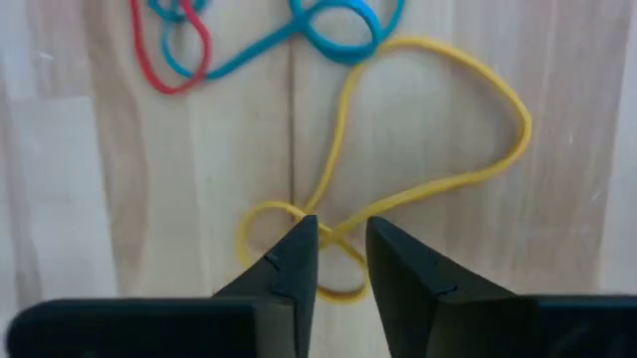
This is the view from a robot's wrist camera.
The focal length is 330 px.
(1) Determine the vertical component, in the gripper camera image, of the thin yellow strip's offset from the gripper's pointing line. I need it in mm.
Solution: down: 3 millimetres
(2) By how much, and which way, is the thin yellow strip off to the side of the gripper, in mm?
Solution: left: 5 millimetres
